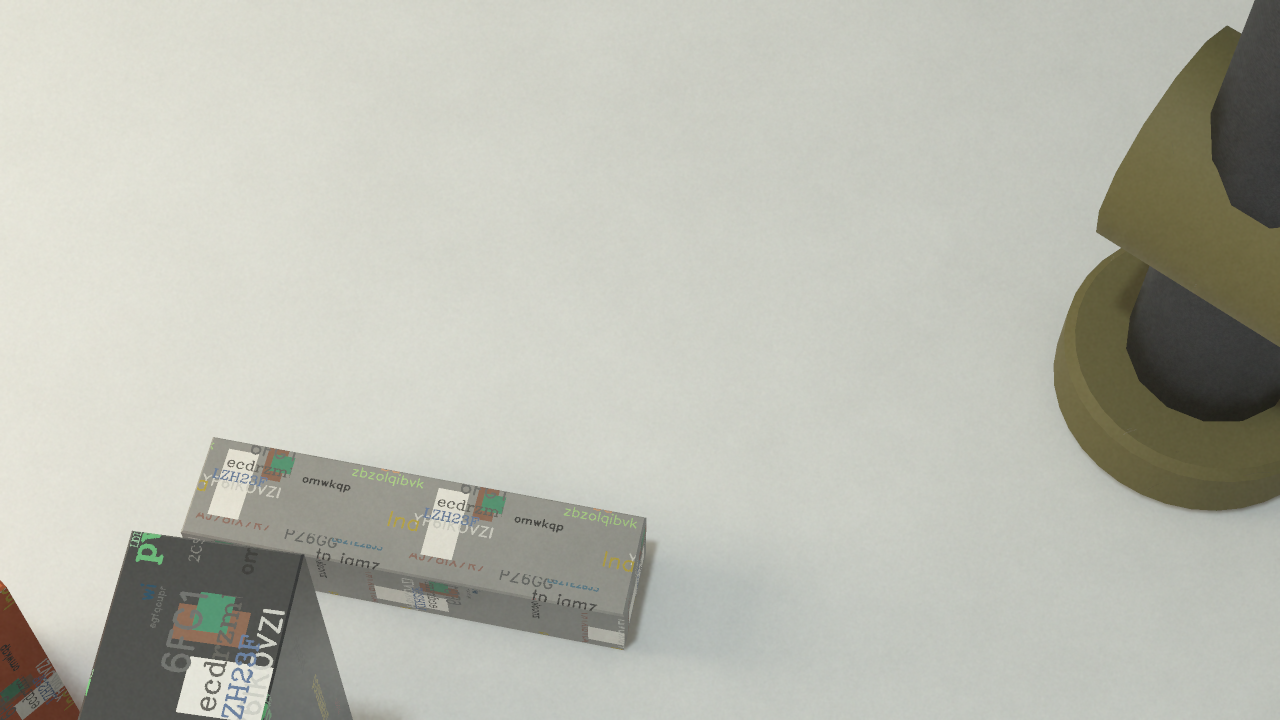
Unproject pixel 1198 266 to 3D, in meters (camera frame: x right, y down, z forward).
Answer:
(0.209, -0.035, 0.830)

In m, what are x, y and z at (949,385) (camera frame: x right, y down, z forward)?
(0.136, 0.011, 0.976)

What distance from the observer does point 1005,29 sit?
107.5cm

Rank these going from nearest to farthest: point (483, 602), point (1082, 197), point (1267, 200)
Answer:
1. point (1267, 200)
2. point (483, 602)
3. point (1082, 197)

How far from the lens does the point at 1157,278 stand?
2.927 feet

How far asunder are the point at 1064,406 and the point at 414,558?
0.288 meters

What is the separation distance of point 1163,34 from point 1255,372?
0.244 metres

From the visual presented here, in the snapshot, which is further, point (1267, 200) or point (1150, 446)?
point (1150, 446)

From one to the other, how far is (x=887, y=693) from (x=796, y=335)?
17.2cm

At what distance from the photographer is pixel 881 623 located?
919 millimetres

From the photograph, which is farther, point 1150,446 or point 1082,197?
point 1082,197

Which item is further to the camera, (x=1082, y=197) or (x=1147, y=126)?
(x=1082, y=197)

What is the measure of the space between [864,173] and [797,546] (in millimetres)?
195

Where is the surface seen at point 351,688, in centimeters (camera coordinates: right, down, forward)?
(-11.7, 13.4, 90.3)

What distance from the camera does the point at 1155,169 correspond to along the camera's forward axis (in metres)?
0.822

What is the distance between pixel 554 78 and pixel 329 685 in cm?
37.7

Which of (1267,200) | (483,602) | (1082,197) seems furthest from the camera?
(1082,197)

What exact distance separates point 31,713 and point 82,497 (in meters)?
0.172

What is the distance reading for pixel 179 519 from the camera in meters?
0.941

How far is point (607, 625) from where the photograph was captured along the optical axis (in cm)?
89.3

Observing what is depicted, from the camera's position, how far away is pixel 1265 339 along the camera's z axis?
0.869 meters

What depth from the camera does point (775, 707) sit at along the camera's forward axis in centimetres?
90.1

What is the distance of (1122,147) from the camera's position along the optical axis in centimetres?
104.0
